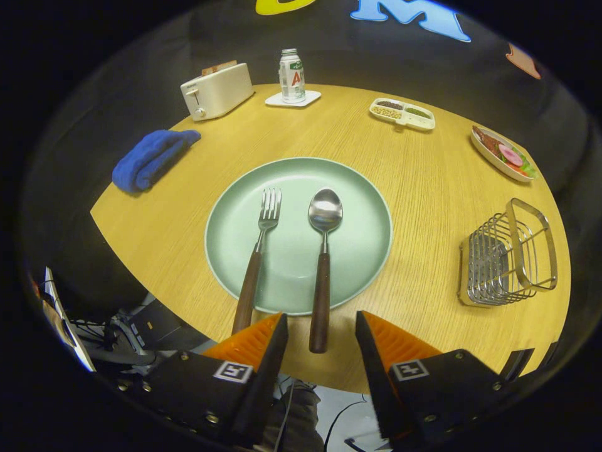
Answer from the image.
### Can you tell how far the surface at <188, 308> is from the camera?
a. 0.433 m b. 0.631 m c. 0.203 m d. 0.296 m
c

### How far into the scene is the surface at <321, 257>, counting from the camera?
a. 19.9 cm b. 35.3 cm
a

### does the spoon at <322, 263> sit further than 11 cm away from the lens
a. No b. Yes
b

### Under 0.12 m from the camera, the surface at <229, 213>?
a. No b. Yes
a

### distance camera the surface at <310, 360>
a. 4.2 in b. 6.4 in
b

